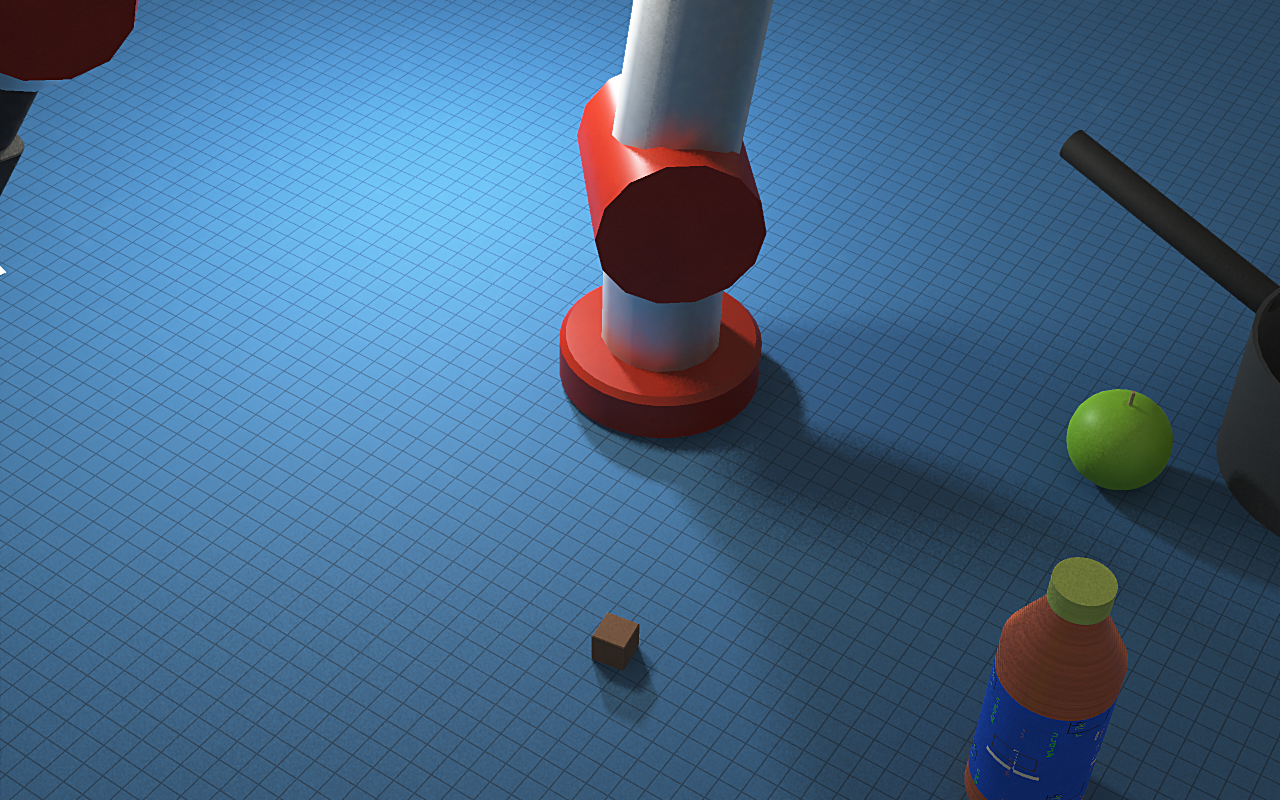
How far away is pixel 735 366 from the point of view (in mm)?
1088

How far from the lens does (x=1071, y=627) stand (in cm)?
79.7

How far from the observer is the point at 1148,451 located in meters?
1.029

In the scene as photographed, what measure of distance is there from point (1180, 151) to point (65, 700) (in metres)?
0.913

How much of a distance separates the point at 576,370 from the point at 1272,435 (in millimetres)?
418

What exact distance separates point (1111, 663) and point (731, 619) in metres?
0.241

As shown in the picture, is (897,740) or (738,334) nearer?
(897,740)

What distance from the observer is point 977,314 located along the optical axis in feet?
3.904

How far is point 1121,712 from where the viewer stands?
0.939 meters

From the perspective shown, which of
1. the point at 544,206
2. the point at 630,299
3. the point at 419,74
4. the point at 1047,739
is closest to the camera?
the point at 1047,739

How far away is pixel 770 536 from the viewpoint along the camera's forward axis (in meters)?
1.029

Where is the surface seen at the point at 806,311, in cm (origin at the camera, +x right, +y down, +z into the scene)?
(11.4, -6.1, 118.7)

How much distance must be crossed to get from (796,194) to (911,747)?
0.502 metres

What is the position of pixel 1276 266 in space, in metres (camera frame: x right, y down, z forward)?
(0.456, -0.096, 1.241)

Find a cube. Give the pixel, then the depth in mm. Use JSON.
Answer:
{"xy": [615, 641], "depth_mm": 940}

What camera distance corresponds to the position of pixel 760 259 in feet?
4.030

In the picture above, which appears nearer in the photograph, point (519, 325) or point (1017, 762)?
point (1017, 762)

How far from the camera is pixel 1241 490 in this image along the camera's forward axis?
1057 mm
